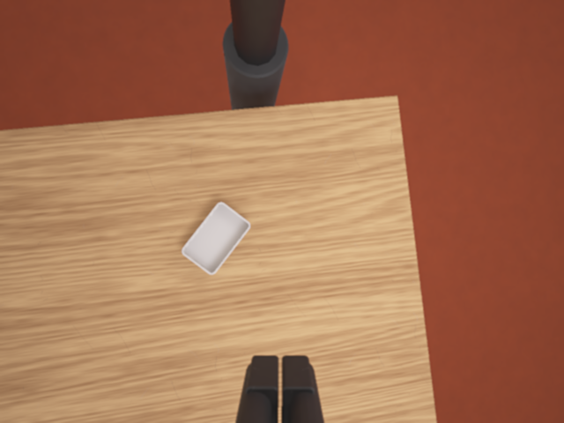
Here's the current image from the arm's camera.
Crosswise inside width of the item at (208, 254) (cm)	5
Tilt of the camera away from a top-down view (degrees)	6
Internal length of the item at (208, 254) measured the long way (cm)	8
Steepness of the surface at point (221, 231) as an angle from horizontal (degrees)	0
